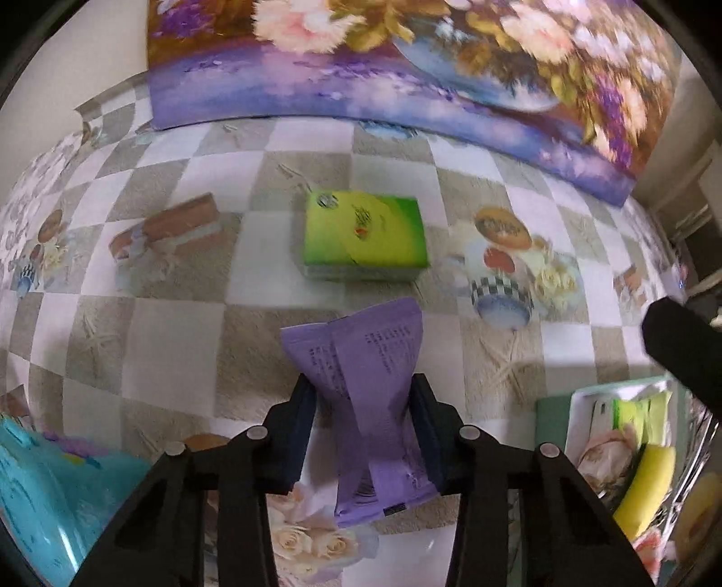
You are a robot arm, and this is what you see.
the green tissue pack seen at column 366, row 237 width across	63 millimeters
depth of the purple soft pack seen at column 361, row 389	104 millimeters
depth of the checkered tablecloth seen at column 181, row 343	130 millimeters
